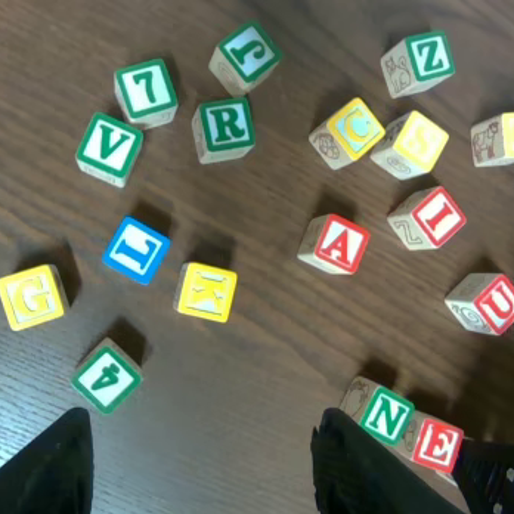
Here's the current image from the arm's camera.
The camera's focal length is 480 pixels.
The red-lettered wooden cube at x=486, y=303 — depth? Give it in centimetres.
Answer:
31 cm
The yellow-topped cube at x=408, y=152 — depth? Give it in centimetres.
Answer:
30 cm
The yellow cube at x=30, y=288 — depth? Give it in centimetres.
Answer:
26 cm
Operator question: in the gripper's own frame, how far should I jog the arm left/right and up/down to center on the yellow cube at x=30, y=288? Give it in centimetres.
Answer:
left: 9 cm; down: 5 cm
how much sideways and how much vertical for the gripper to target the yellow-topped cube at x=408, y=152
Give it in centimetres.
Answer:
right: 13 cm; up: 0 cm
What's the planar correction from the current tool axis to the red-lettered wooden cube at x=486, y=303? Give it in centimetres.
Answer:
right: 19 cm; down: 9 cm
